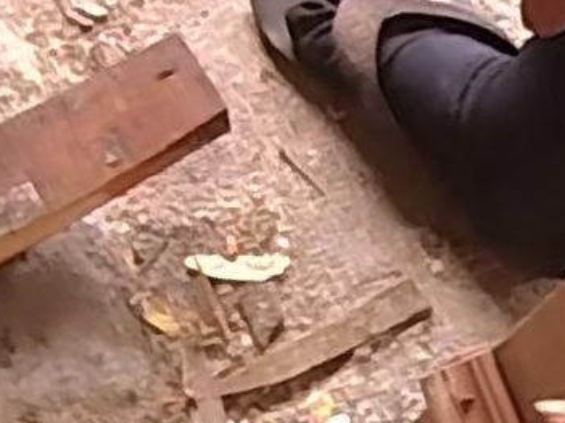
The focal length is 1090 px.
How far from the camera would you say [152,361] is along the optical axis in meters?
0.602

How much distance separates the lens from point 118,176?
567mm

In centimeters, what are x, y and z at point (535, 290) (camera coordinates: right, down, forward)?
(14.8, 4.7, 65.9)

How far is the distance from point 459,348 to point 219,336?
0.140 meters

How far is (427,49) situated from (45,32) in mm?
238

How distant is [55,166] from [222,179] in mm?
134

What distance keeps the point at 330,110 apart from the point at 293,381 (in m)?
0.181

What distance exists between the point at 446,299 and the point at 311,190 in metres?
0.104

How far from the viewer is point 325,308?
647 mm

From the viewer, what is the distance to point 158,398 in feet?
1.945

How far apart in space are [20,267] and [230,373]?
0.440 feet

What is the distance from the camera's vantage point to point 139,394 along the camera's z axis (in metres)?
0.588

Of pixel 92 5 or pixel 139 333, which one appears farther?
pixel 92 5

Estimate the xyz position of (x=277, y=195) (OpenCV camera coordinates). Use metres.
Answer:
(-0.003, -0.010, 0.671)

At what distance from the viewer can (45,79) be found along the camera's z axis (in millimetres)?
670

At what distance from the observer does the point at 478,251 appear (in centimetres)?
67.0

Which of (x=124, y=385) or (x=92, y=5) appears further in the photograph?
(x=92, y=5)

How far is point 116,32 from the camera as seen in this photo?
2.295 feet

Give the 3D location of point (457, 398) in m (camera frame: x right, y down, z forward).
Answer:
(0.082, 0.088, 0.522)

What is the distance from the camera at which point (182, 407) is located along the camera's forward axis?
595mm
